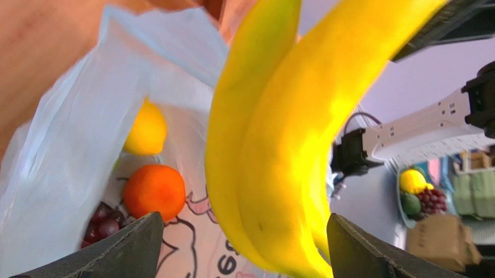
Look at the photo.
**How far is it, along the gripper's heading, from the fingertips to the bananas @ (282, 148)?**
0.9 inches

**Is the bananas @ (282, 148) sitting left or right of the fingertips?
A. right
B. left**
A.

